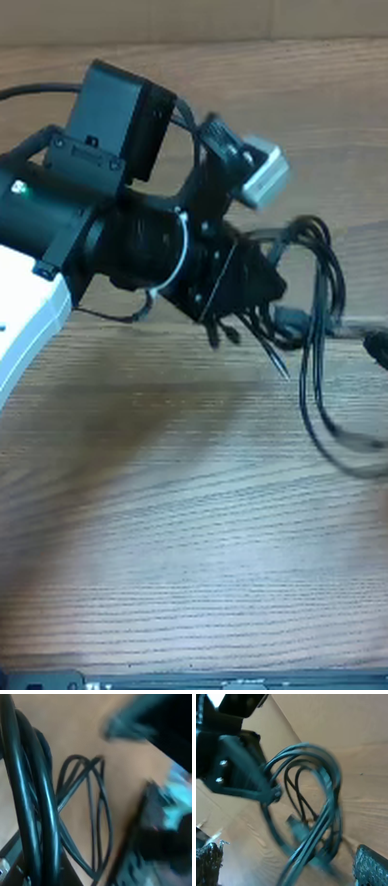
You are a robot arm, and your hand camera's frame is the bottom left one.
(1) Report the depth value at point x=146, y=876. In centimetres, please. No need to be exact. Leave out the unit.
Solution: 51
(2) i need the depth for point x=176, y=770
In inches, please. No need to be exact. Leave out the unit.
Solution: 28
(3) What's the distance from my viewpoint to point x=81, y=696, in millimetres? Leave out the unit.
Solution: 505
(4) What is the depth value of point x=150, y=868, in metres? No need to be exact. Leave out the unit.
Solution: 0.51
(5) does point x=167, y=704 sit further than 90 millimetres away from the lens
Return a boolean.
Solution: true
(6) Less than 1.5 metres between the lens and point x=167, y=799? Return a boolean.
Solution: true
